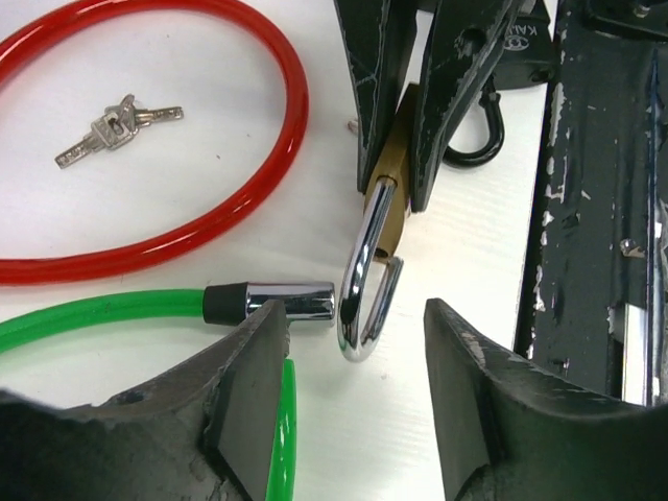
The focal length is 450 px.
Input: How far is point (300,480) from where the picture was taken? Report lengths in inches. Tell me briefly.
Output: That's 7.6 inches.
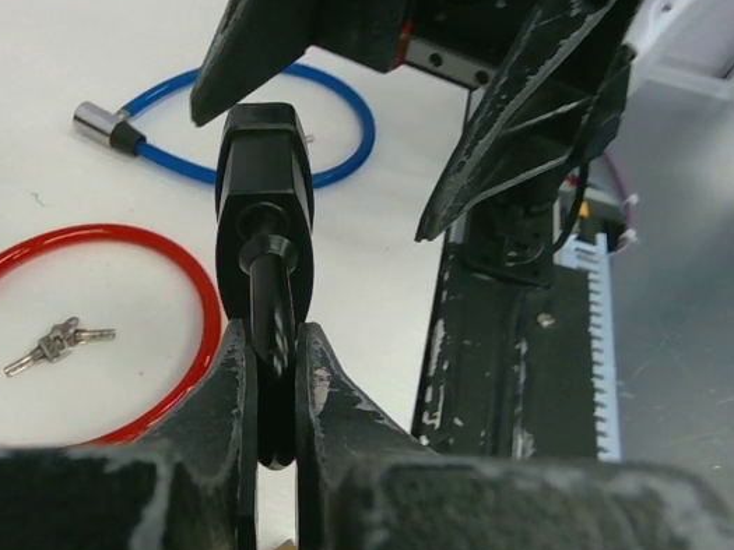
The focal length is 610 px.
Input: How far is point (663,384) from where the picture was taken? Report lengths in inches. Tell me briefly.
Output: That's 17.9 inches.
